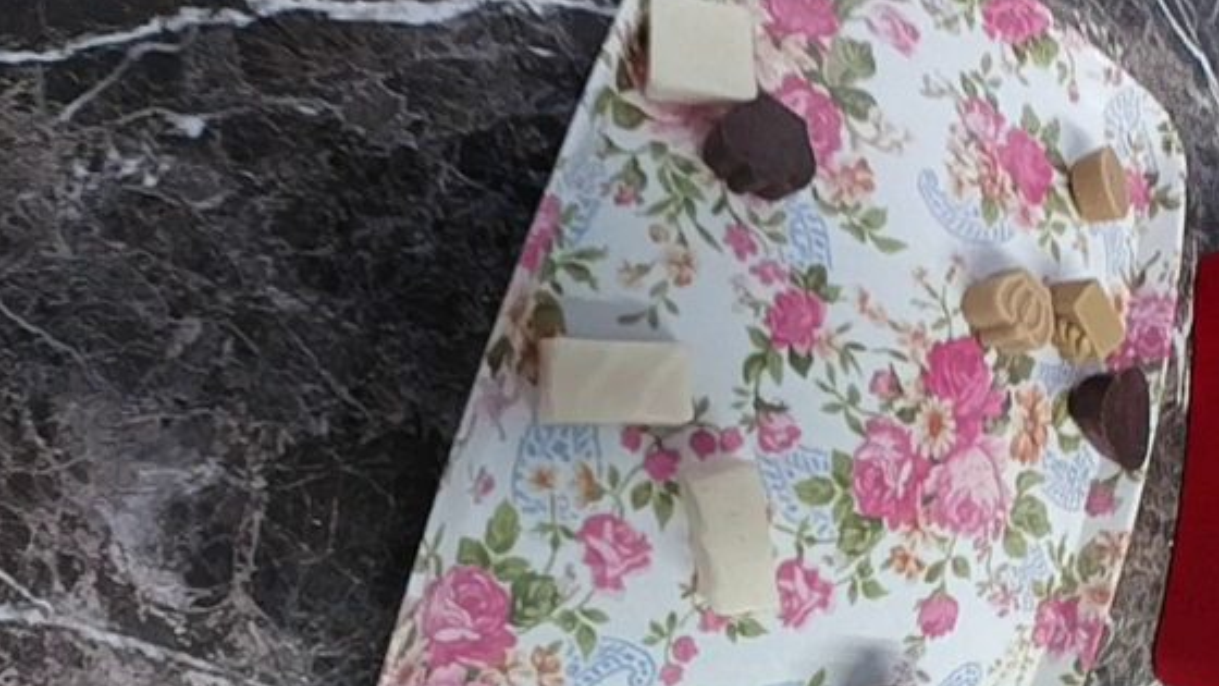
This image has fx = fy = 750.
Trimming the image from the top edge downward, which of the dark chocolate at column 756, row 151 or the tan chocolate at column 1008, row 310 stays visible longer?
the tan chocolate
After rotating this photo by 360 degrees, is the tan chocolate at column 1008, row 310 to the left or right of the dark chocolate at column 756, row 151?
right
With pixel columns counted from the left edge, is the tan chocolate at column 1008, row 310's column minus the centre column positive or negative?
positive
